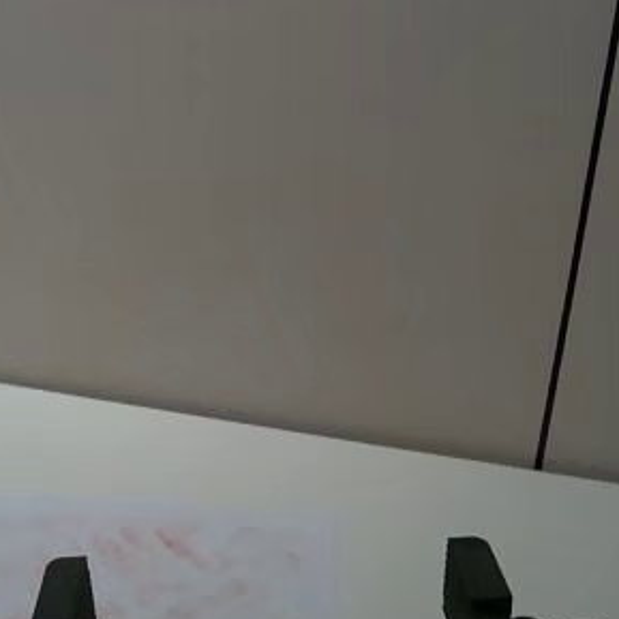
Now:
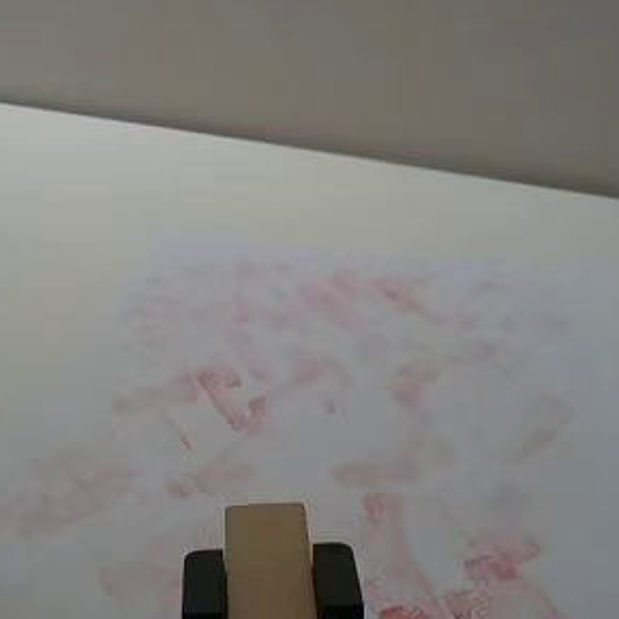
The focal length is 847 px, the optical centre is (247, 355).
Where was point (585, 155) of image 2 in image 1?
[324, 408]
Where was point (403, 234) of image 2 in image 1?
[180, 484]
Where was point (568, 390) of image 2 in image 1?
out of view
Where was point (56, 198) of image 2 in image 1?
out of view
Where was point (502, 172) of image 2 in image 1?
[264, 420]
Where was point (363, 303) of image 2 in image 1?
[143, 551]
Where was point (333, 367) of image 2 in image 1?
[115, 612]
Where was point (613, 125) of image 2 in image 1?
[341, 387]
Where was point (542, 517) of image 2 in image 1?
out of view
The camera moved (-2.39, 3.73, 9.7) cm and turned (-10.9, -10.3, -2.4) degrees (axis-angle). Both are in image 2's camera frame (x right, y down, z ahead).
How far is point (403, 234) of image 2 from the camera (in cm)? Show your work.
Same point in image 1: (180, 484)
Lens distortion: small
With the camera's turn undone = (180, 484) rotated by (10.9, 10.3, 2.4) degrees = (331, 322)
Parallax in y = 322 − 234 = 88 px
Pixels from centre = 322 − 355 = -33 px
Depth = (focal length × move down − pixels from centre × move ahead) / parallax = (847 × 3.73 − (-33) × 9.7) / 88 = (3159.31 − (-320.1)) / 88 = 3479.41 / 88 = 39.5 cm
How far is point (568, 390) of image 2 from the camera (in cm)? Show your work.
Same point in image 1: out of view, so can't triangulate
Estimated depth ≈ 29.7 cm
